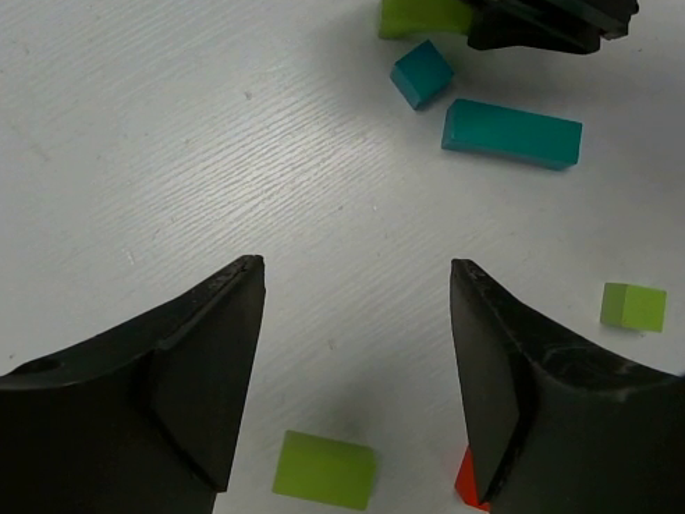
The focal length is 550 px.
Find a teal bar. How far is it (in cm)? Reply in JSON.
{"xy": [543, 141], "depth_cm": 30.9}
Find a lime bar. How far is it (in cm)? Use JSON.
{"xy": [323, 470], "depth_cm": 28.3}
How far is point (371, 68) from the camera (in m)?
0.33
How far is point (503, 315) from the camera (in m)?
0.10
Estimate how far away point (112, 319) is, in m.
0.30
